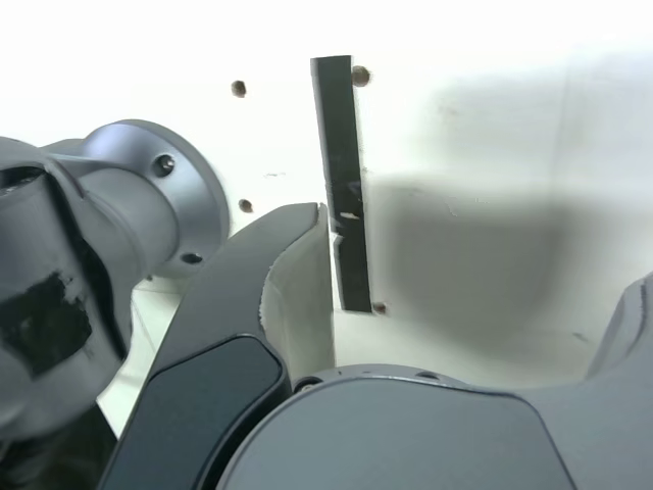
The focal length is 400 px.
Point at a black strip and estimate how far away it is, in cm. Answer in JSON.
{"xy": [340, 185], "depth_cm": 21.7}
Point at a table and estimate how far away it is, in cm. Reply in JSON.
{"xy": [491, 60], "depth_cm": 16.8}
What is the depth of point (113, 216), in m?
0.196
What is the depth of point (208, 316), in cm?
7.8
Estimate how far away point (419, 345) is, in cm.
25.7
